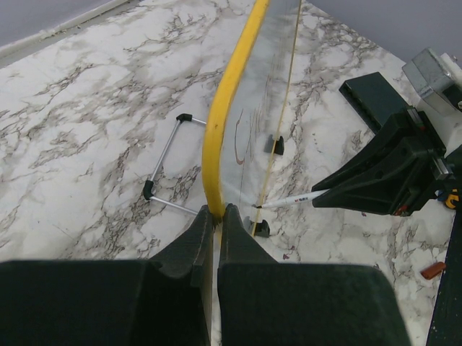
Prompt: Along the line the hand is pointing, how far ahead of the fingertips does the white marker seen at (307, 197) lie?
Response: 10.6 cm

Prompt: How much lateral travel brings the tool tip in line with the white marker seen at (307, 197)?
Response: 9.0 cm to the right

